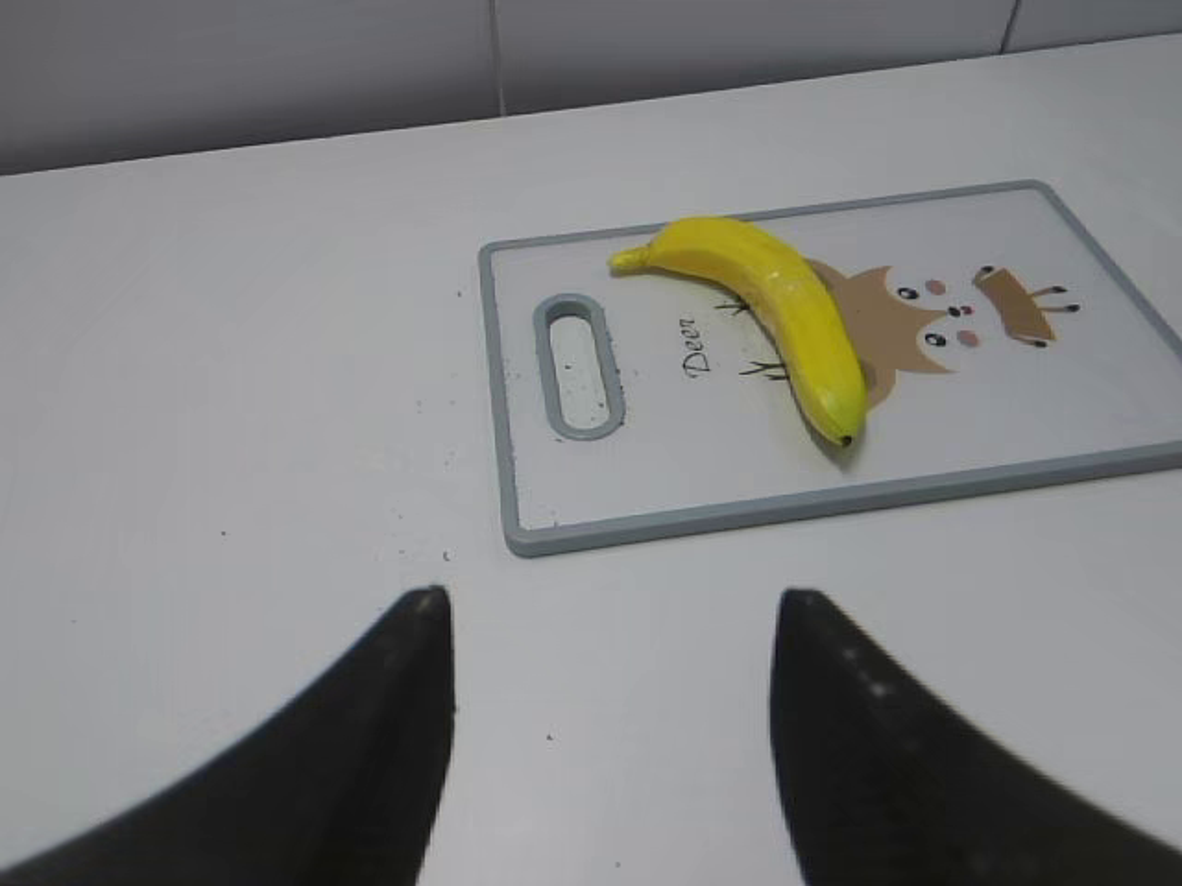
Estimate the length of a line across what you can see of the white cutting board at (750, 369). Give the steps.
Real size ≈ 36.4 cm
Endpoints: (494, 402), (1159, 318)
Size in the image = √((1159 − 494)² + (402 − 318)²) = 670 px
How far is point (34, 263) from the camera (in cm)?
57.0
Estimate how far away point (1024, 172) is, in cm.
60.8
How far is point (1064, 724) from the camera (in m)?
0.355
